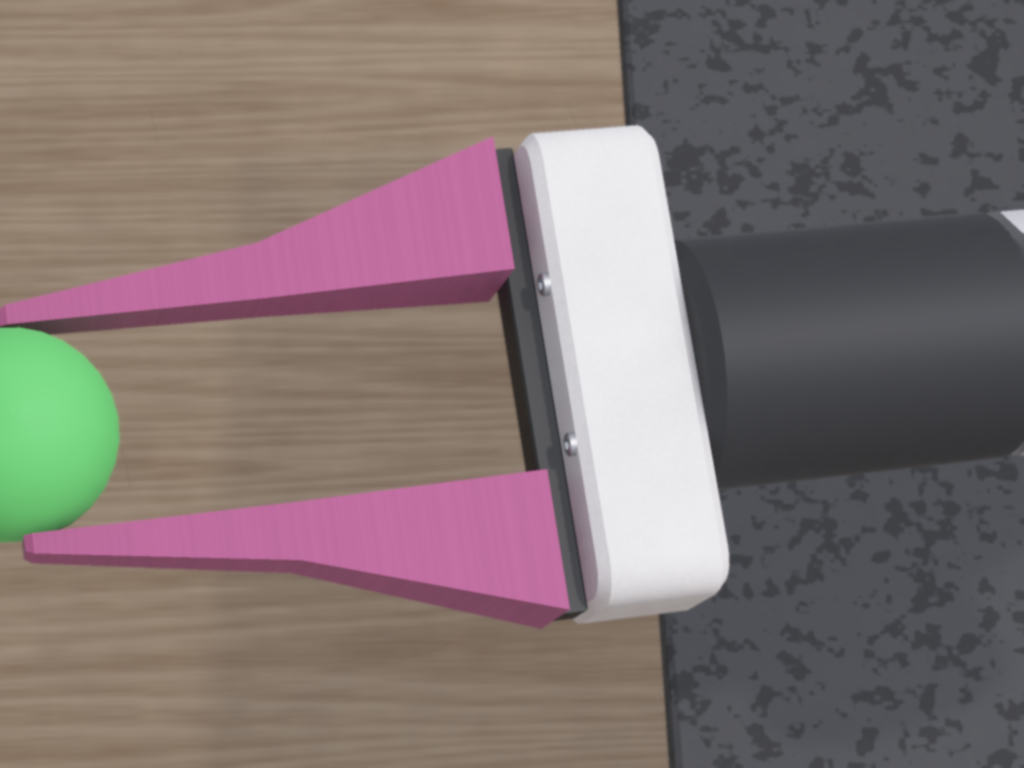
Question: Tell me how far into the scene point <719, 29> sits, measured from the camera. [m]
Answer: about 0.957m

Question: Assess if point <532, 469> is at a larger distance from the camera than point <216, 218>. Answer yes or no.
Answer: no

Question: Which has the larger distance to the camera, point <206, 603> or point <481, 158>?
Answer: point <206, 603>

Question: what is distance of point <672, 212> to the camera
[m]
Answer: about 0.904m

